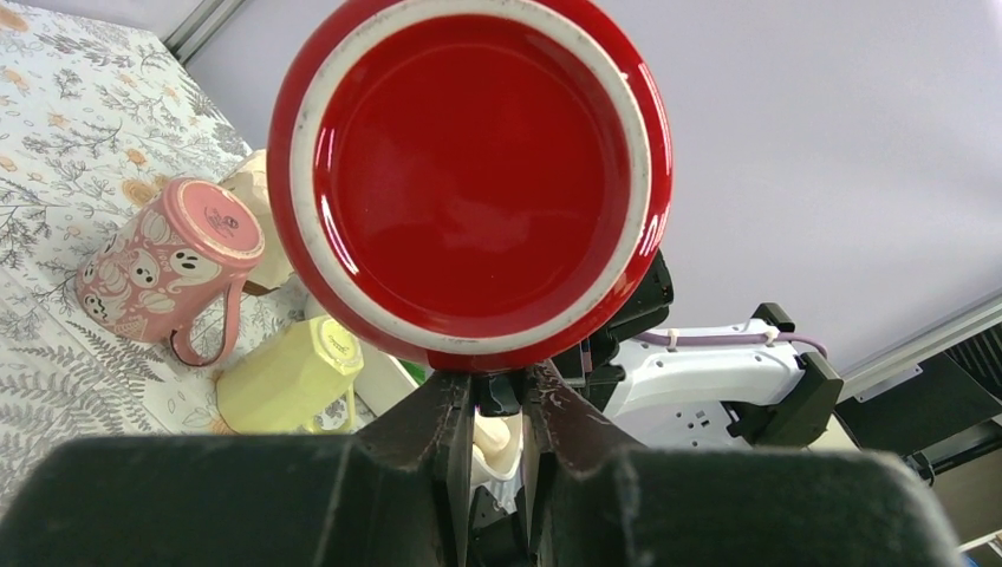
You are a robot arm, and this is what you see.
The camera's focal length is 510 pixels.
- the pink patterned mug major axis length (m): 0.14
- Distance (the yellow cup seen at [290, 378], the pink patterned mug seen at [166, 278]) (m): 0.12
